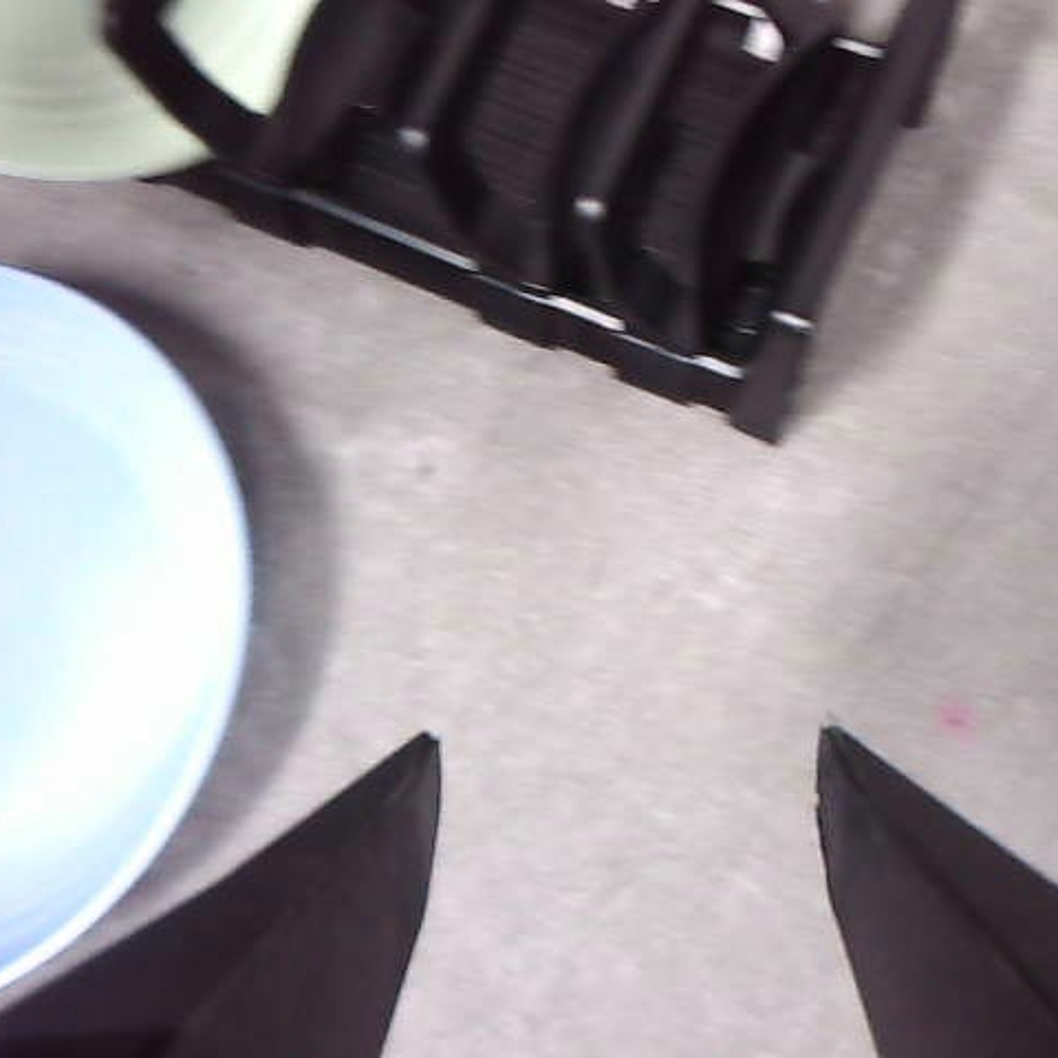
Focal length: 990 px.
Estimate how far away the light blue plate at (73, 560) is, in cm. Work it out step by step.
True span ≈ 16.6 cm
Opposite edges: (74, 294), (74, 937)
Span in pixels = 937 - 294 = 643 px
Distance from the camera = focal length × true span / span in pixels = 990 × 16.6 / 643 = 25.6 cm
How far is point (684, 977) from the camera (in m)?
0.25
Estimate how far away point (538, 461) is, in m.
0.28
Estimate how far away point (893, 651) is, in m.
0.27
